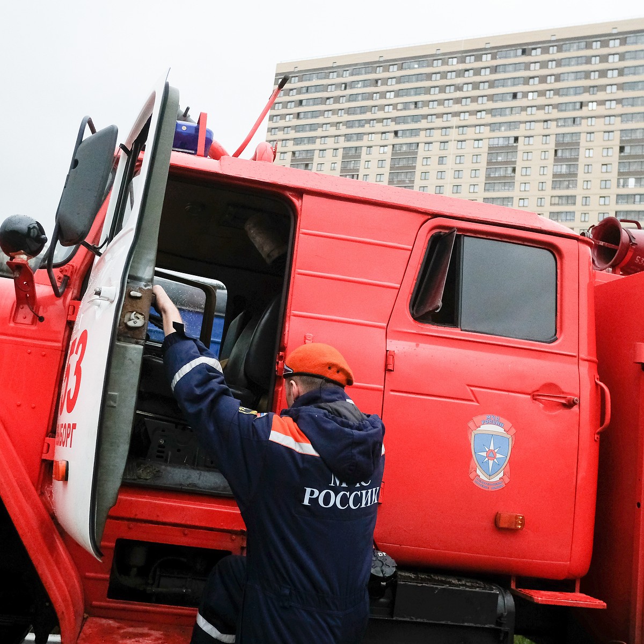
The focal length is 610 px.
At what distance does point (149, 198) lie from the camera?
2146 mm

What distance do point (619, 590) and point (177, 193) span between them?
2922mm

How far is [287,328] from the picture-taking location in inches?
104

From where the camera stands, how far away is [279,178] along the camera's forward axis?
2736 millimetres

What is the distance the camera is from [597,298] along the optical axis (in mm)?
3266

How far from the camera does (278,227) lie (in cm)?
340

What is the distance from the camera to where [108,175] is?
2150 millimetres

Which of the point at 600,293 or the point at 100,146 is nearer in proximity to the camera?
the point at 100,146

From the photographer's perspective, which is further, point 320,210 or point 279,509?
point 320,210

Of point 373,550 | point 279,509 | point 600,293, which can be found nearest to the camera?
point 279,509

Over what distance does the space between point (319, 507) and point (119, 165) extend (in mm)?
1816

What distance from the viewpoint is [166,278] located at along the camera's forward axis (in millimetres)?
4238

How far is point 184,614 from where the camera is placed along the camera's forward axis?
102 inches

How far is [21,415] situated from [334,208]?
1.57 meters

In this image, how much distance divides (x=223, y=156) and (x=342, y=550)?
70.5 inches

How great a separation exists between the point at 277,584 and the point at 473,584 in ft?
3.61

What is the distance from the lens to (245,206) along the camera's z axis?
11.0 ft

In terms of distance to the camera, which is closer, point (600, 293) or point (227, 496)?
point (227, 496)

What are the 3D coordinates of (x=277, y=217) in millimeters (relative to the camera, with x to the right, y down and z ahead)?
(-248, -581, 3387)

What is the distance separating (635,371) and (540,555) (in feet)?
3.17

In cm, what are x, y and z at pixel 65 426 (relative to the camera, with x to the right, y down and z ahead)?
(-95, 39, 227)

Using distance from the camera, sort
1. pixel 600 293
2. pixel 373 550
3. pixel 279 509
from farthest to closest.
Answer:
pixel 600 293 → pixel 373 550 → pixel 279 509

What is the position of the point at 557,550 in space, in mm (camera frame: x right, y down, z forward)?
(1054, 1025, 2738)
